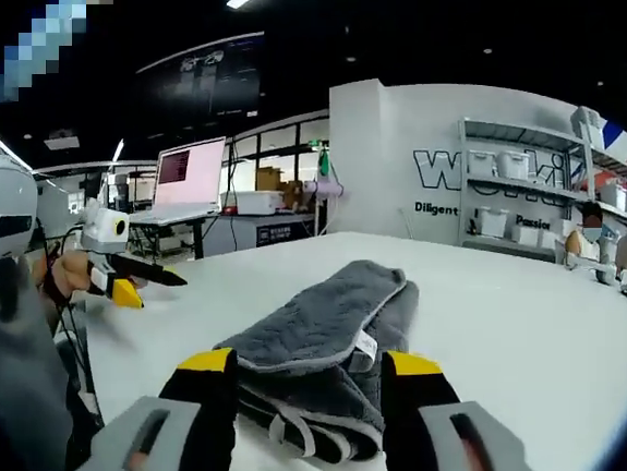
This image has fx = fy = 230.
camera distance: pixel <396, 325> less than the folded grey towel at <325, 345>? Answer yes or no.

No.

In this picture, how far from the camera is pixel <248, 261>? Answer in a sentence.

It's roughly 0.601 metres from the lens.

Length of the straight line joining pixel <248, 261> and the folded grey towel at <325, 345>? Tell me briefly.

Roughly 0.475 metres in a straight line.

